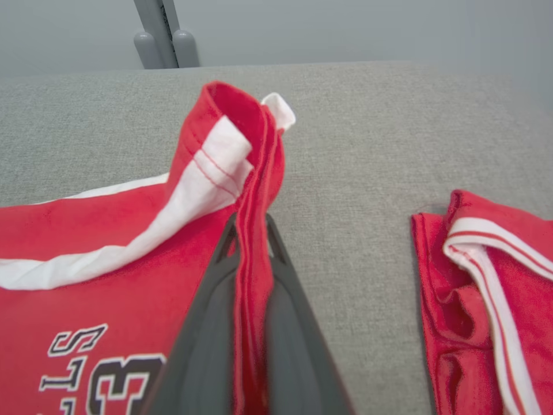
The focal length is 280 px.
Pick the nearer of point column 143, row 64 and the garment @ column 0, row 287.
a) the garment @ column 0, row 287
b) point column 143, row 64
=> a
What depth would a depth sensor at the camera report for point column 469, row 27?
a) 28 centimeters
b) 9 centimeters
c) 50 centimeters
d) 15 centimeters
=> c
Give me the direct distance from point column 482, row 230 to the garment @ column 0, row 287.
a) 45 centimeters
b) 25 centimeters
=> b
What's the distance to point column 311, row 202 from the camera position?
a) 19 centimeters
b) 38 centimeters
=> a
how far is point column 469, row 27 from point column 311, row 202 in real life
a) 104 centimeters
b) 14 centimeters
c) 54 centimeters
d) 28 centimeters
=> c
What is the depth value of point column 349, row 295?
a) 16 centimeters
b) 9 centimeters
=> a
